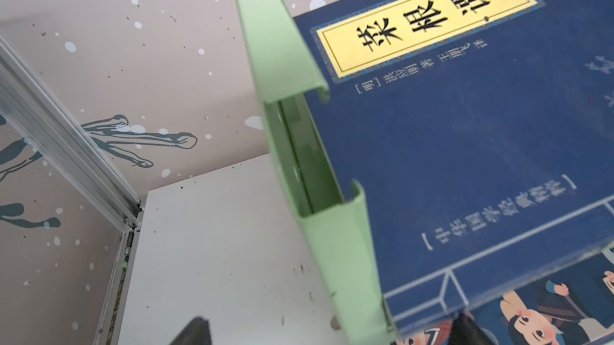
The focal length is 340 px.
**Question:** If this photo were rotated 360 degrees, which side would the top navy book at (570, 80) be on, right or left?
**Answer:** Right

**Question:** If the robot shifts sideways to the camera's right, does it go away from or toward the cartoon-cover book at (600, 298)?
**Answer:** Toward

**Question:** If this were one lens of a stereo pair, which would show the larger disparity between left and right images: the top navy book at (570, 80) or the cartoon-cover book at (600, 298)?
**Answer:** The top navy book

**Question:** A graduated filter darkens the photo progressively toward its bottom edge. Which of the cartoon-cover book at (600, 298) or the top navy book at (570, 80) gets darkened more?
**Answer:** The cartoon-cover book

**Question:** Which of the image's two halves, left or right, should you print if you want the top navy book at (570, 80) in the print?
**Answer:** Right

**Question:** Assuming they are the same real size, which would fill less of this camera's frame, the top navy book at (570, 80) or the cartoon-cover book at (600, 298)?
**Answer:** The cartoon-cover book

